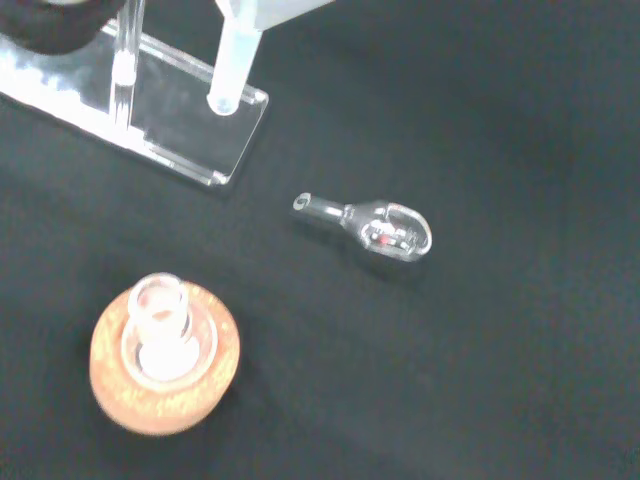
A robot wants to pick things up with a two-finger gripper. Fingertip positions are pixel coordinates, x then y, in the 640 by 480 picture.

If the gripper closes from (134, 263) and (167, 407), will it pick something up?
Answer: Yes

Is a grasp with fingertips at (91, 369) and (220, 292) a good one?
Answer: Yes

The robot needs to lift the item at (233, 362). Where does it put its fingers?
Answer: [[94, 308], [196, 283]]

